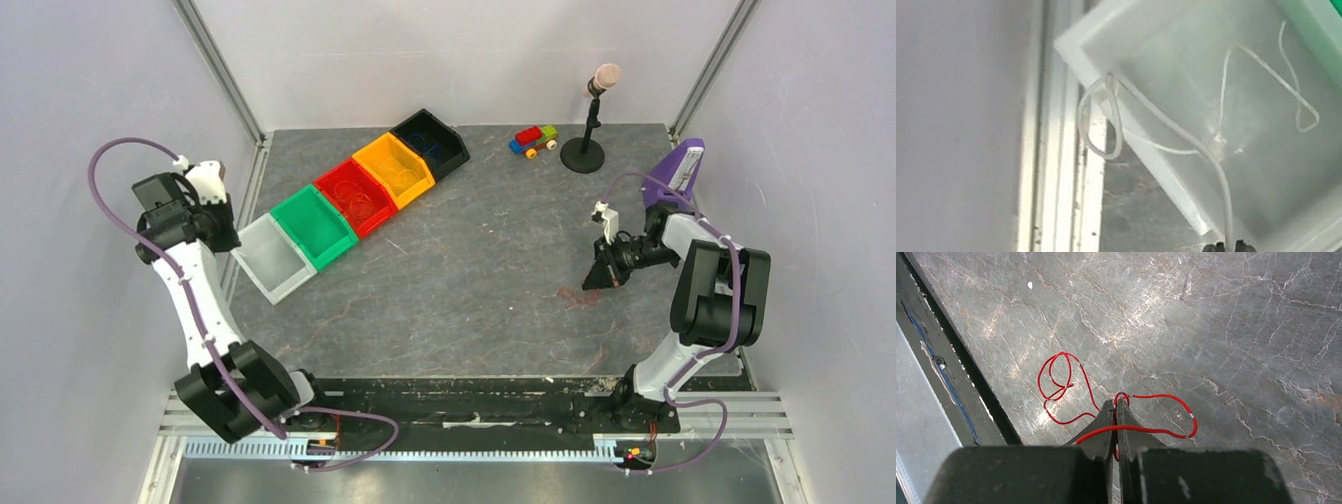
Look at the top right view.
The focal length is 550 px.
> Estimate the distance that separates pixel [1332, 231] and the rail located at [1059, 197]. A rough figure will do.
around 19 cm
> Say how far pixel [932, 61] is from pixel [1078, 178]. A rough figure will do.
around 12 cm
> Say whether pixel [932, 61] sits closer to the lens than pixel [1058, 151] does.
yes
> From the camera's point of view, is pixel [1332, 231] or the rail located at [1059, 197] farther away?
the rail located at [1059, 197]
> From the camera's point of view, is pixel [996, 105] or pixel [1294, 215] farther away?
pixel [996, 105]
